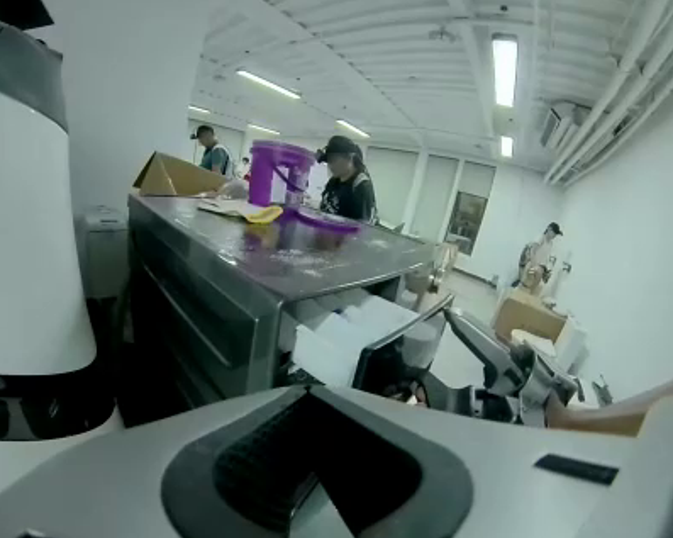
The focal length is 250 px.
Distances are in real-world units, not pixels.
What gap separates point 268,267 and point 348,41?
10.909ft

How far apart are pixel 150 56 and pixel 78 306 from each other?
1.47m

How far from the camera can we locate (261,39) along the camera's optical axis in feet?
7.90

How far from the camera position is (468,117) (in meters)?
3.67

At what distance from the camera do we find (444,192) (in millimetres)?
5192

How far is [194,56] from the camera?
109.5 centimetres

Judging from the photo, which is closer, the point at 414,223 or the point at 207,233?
the point at 207,233

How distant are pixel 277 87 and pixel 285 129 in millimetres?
1403

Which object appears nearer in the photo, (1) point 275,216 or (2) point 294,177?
(1) point 275,216

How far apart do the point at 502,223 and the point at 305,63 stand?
4.72m

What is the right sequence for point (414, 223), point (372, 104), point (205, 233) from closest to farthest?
1. point (205, 233)
2. point (372, 104)
3. point (414, 223)

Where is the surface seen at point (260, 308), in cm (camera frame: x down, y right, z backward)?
(3.3, -6.3, -20.5)

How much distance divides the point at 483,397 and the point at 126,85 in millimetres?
1693

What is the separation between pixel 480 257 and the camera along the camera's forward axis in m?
5.17

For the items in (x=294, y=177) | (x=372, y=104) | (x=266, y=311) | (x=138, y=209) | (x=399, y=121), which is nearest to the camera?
(x=266, y=311)

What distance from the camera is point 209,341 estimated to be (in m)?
0.27

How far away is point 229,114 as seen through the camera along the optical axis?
4.38m

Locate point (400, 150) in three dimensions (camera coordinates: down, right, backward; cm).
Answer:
(-255.0, 142.7, -522.0)

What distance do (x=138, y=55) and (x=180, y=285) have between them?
1436mm

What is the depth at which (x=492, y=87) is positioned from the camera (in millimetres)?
2330

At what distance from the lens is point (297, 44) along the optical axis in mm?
2465

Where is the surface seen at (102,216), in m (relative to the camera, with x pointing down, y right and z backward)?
(-0.211, -0.924, -0.766)

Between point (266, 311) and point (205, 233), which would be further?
point (205, 233)
